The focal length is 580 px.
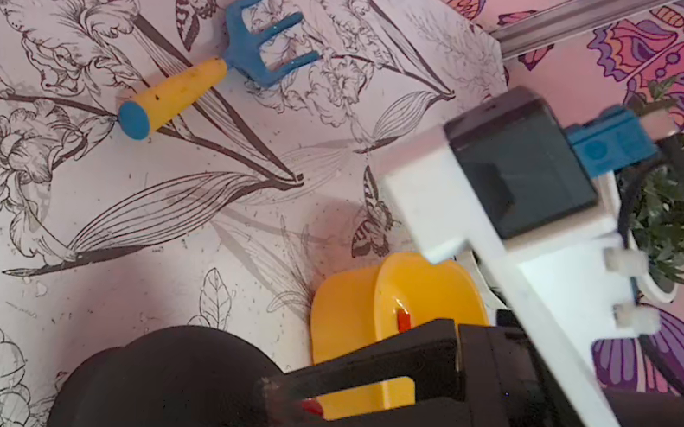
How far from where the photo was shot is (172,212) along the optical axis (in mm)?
375

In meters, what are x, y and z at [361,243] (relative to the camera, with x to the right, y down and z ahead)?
(0.010, 0.023, 0.552)

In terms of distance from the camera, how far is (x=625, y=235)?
204 mm

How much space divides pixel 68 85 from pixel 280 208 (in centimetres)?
19.8

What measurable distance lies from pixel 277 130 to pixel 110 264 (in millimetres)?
200

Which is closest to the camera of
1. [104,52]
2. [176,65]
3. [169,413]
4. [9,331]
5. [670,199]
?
[169,413]

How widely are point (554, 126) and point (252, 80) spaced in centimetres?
31.6

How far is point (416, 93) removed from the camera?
2.288 ft

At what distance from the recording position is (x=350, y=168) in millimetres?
563

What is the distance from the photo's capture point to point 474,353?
228 mm

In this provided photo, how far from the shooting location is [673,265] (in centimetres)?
66.3

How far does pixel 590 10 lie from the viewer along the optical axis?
91.5 cm

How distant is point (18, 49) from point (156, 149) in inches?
4.35

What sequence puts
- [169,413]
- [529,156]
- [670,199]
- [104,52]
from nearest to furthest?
1. [529,156]
2. [169,413]
3. [104,52]
4. [670,199]

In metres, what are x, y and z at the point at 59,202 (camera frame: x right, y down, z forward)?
(-0.158, -0.004, 0.303)

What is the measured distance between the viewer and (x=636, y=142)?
0.19 meters

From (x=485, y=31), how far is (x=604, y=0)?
0.14 meters

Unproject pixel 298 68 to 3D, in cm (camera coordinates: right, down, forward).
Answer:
(-3.9, -11.7, 51.3)

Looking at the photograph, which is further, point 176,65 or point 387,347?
point 176,65

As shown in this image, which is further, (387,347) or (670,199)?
(670,199)

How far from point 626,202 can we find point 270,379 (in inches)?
5.55

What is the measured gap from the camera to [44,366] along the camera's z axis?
282 millimetres

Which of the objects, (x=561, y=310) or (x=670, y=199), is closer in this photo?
(x=561, y=310)
